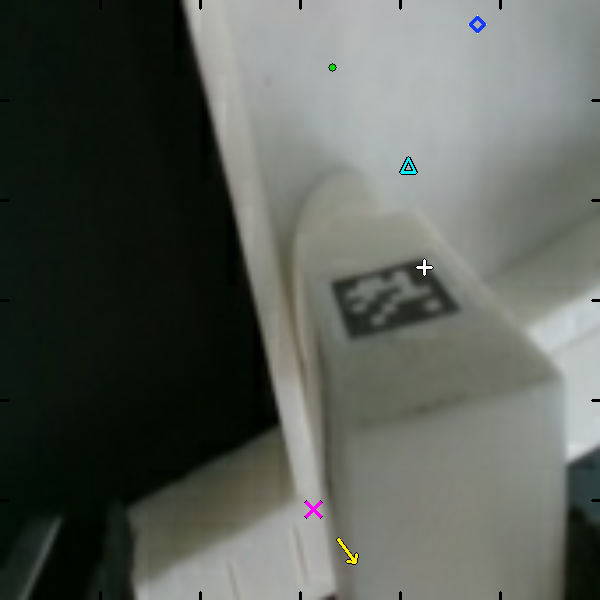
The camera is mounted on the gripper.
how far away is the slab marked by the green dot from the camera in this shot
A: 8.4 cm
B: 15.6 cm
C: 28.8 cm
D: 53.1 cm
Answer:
B: 15.6 cm
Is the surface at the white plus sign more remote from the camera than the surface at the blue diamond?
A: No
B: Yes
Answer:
A: No
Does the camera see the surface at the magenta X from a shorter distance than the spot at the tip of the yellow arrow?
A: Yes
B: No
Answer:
B: No
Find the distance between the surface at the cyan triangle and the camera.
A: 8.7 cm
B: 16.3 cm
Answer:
B: 16.3 cm
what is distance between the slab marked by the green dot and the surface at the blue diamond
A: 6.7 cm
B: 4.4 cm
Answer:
B: 4.4 cm
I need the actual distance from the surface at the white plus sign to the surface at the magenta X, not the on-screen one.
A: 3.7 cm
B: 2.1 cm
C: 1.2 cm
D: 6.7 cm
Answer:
D: 6.7 cm
